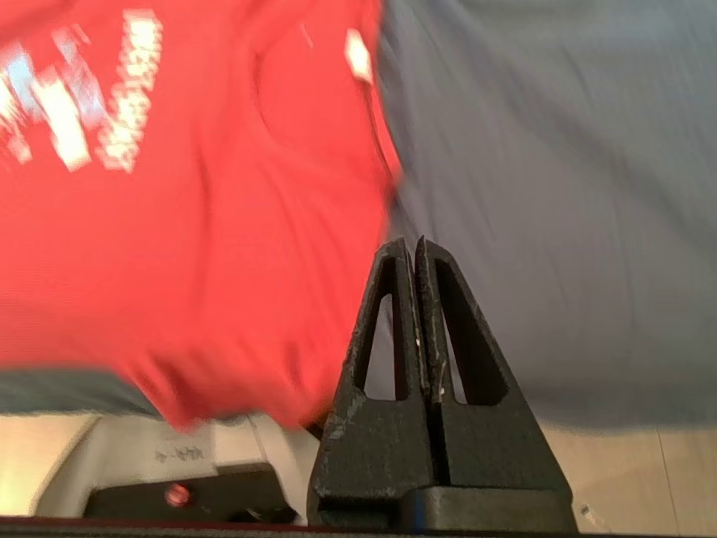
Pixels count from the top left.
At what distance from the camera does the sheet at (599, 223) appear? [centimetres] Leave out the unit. 28.9
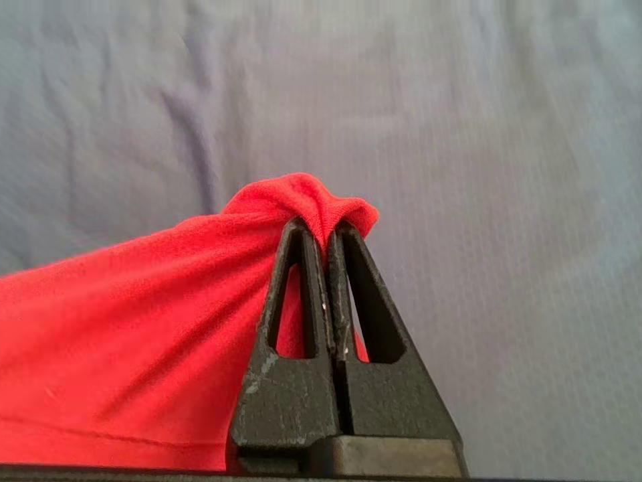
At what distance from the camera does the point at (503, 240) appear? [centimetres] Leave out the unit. 28.3
